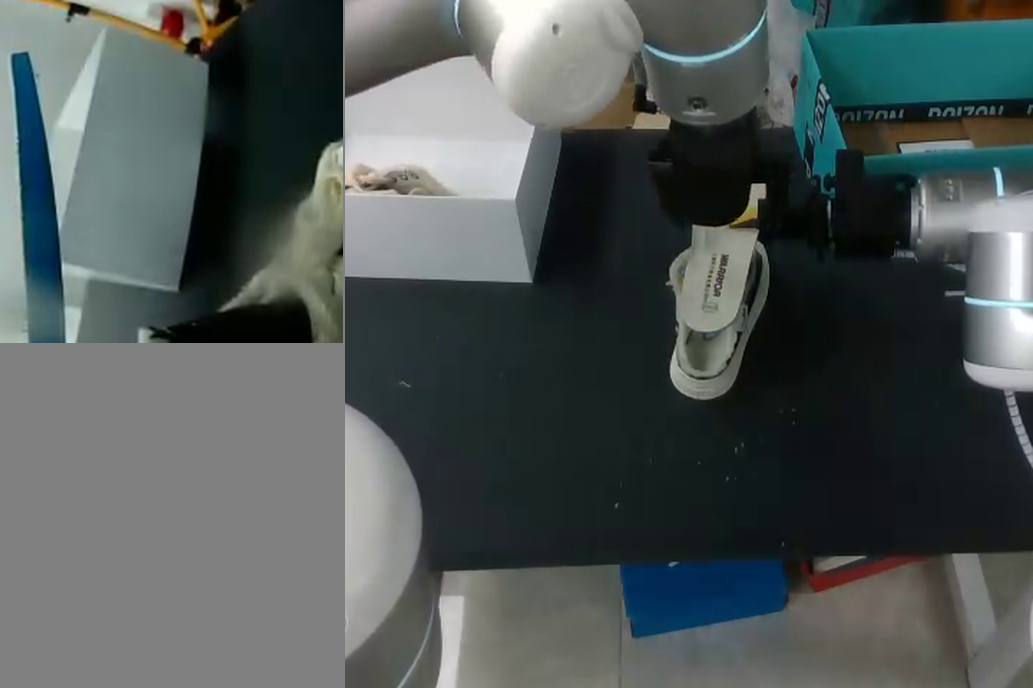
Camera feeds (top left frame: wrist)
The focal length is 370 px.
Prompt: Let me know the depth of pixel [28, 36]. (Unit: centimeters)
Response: 171.4cm

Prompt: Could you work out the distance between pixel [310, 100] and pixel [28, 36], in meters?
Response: 1.753m

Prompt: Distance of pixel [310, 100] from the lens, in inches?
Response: 11.3in

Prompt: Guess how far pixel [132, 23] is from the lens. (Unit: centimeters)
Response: 146.5cm

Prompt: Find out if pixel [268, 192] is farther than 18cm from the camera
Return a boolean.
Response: true

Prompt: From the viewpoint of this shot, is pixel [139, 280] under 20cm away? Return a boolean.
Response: false

